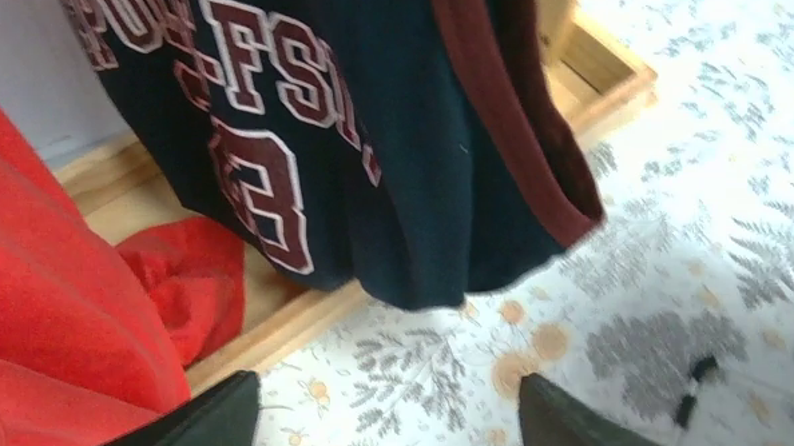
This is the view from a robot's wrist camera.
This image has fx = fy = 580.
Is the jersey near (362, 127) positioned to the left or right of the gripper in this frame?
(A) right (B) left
B
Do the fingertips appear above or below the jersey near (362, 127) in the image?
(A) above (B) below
B
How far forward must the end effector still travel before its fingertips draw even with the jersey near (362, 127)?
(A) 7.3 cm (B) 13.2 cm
B
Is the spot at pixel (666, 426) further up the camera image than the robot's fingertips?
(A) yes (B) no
B
